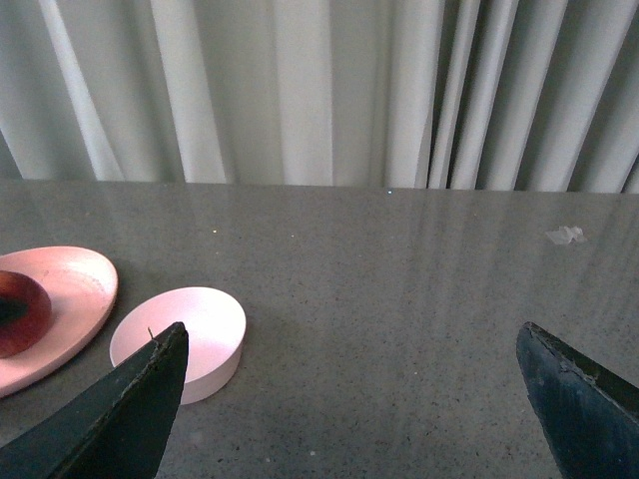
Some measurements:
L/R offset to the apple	left: 0.304 metres
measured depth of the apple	0.394 metres
